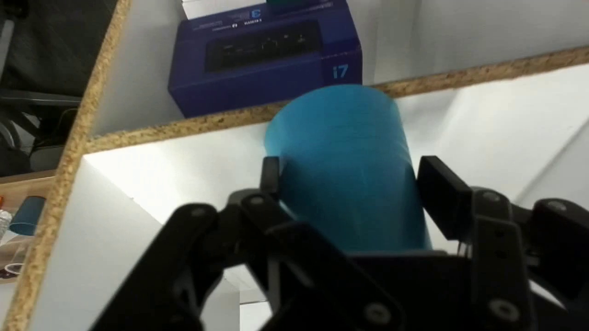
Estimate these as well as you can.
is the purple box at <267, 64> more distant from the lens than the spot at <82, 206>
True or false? True.
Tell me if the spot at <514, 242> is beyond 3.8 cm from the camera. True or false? True.
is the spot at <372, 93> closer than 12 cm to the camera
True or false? False.
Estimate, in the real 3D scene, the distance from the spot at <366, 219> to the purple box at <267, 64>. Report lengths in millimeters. 219 mm.
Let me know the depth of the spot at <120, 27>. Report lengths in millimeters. 260 mm.
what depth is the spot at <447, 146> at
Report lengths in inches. 8.2 in.
